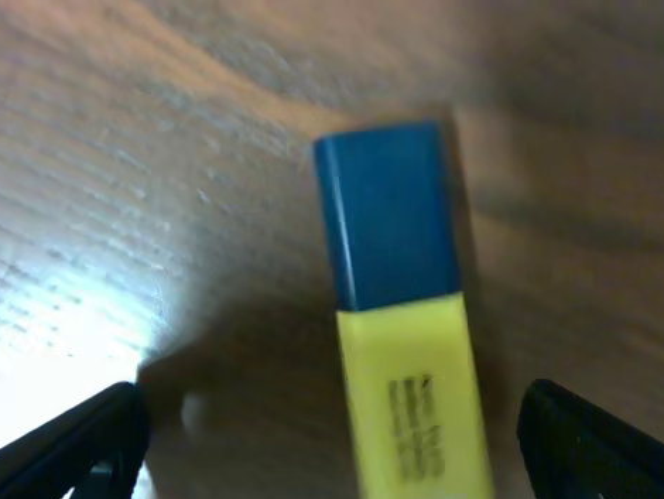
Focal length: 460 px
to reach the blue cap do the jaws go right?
Yes.
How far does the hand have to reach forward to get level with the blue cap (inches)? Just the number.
0.3
